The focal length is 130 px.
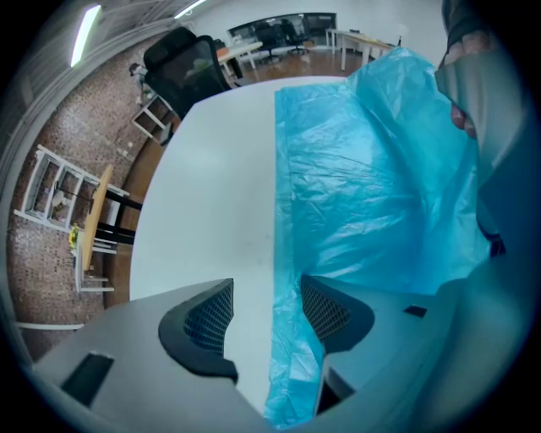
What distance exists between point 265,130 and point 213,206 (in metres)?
0.126

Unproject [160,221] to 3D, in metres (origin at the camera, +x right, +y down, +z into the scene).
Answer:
(-0.167, 0.012, 0.165)

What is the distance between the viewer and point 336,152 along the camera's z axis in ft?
0.384

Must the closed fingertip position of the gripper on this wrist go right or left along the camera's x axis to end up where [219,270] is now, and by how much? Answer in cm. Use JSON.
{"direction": "left", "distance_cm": 5.8}

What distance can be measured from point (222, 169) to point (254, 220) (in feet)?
0.281

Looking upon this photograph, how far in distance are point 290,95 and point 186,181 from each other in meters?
0.226

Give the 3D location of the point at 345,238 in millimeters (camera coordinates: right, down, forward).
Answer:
(69, 22, 101)

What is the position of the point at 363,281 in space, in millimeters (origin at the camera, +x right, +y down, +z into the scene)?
(86, 61, 91)

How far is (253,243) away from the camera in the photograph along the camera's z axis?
0.398ft

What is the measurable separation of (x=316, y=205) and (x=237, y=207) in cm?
8.2

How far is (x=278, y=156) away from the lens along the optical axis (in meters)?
0.142

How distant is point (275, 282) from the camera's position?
0.108 m

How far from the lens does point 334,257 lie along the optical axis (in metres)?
0.100

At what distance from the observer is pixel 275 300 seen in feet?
0.336

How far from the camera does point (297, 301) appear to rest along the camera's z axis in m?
0.109

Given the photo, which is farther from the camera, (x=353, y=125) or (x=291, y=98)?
(x=291, y=98)

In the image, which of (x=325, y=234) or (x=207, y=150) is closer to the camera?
(x=325, y=234)

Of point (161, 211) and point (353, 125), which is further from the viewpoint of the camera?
point (161, 211)

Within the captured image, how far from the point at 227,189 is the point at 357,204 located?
0.139m

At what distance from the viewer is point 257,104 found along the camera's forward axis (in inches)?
7.42

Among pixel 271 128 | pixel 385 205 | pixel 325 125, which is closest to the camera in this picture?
pixel 385 205

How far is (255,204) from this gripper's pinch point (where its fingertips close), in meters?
0.070

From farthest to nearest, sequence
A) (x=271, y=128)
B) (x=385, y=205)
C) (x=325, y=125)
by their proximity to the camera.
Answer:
(x=271, y=128), (x=325, y=125), (x=385, y=205)

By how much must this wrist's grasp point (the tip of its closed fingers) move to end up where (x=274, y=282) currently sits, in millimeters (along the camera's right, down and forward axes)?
(-2, 10, -2)

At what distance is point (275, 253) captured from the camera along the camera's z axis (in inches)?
4.47

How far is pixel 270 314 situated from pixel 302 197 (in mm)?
112

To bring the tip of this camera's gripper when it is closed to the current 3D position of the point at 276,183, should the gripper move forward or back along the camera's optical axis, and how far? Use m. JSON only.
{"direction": "forward", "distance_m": 0.023}
